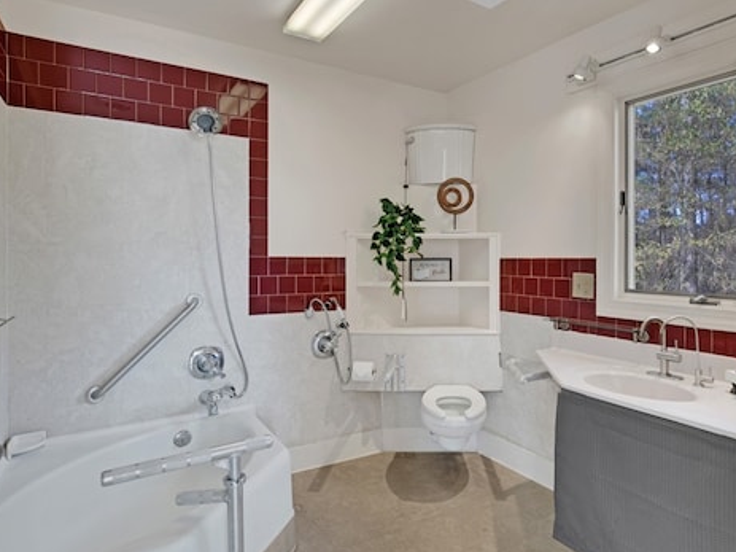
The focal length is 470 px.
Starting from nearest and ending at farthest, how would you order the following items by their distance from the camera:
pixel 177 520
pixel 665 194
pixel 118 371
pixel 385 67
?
1. pixel 177 520
2. pixel 665 194
3. pixel 118 371
4. pixel 385 67

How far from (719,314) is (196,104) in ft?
9.18

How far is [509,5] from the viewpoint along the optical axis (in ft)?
7.15

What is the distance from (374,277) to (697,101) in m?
2.06

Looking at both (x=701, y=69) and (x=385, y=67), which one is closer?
(x=701, y=69)

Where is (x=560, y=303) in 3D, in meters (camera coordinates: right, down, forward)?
(1.10, 0.15, 2.58)

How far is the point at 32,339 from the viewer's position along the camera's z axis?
7.91 feet

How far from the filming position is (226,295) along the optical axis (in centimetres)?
277

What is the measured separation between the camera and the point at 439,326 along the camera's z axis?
3255mm

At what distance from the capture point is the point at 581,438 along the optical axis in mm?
1880

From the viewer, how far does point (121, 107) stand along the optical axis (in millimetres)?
2544

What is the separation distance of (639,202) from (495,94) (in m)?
1.23

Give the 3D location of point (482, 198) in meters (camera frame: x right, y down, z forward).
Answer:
(0.79, -0.53, 3.14)

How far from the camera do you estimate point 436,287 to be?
3136 millimetres

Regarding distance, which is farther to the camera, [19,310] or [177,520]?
[19,310]

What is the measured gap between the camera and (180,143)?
8.73ft

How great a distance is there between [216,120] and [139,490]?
6.14ft

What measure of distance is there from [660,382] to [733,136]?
1.10 metres

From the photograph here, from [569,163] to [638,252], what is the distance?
61 centimetres

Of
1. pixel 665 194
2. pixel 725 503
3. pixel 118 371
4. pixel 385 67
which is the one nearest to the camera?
pixel 725 503

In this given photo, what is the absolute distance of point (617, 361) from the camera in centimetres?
222

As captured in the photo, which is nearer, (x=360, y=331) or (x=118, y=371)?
(x=118, y=371)

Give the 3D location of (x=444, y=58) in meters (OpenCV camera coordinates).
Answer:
(0.47, -1.33, 2.82)
